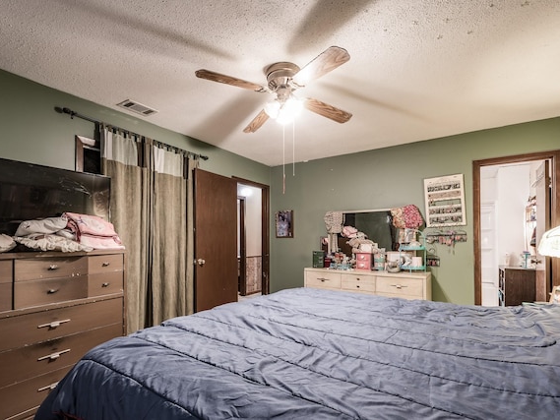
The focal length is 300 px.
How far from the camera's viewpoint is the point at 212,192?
373 cm

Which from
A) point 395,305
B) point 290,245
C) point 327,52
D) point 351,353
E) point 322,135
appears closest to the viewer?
point 351,353

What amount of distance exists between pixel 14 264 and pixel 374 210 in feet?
12.5

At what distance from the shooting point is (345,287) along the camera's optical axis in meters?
3.89

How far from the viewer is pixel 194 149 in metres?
3.69

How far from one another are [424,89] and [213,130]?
7.00ft

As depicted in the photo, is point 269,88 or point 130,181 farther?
point 130,181

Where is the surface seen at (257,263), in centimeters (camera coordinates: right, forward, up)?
(-49, 633, -113)

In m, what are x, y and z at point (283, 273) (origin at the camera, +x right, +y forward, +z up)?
(0.06, 4.96, -1.06)

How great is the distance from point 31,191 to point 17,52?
95cm

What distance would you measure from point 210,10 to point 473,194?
3393mm

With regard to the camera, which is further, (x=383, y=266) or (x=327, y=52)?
(x=383, y=266)

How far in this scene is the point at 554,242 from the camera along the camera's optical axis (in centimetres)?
224

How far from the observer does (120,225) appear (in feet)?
9.02

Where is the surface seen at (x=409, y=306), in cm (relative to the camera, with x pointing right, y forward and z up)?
(86, 203, -64)

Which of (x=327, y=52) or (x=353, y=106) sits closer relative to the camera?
(x=327, y=52)

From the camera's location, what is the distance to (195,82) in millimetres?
2304

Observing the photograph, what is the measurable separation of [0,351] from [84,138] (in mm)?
1736

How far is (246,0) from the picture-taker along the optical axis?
152cm

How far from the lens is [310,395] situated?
36.0 inches

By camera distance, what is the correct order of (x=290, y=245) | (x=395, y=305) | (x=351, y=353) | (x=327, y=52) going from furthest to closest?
(x=290, y=245) > (x=395, y=305) > (x=327, y=52) > (x=351, y=353)

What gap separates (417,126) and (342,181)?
54.5 inches

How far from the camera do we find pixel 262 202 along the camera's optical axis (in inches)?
202
